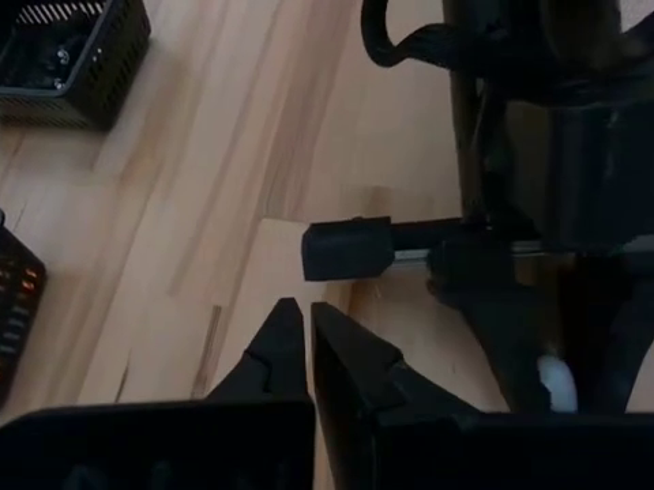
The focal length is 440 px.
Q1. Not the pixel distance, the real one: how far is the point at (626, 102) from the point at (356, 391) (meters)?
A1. Straight line: 0.08 m.

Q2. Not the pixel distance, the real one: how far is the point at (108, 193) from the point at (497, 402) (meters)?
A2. Straight line: 0.24 m.

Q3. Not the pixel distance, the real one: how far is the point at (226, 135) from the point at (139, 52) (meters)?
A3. Straight line: 0.10 m.

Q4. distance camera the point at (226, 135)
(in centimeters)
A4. Close to 26 cm.

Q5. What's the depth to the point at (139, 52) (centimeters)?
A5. Looks like 29 cm.

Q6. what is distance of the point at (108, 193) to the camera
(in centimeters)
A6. Looks like 26 cm.

